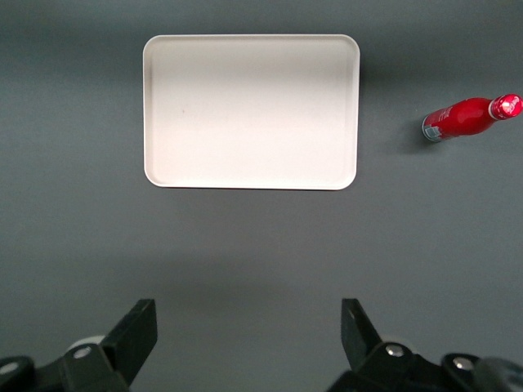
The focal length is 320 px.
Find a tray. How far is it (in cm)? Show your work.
Location: (246, 110)
Edge pixels: (144, 112), (357, 112)
Size in the image = 357 - 144 = 213 px
Real size ~ 37.8 cm
Distance = focal length * real size / size in the image = 320 * 37.8 / 213 = 56.8 cm
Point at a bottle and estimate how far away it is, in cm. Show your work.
Location: (469, 118)
Edge pixels: (467, 100), (478, 133)
Size in the image = sqrt((478 - 467)**2 + (133 - 100)**2) = 35 px
Real size ~ 4.9 cm
Distance = focal length * real size / size in the image = 320 * 4.9 / 35 = 44.8 cm
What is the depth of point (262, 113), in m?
0.554
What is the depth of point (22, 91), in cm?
56.7
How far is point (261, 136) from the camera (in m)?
0.557
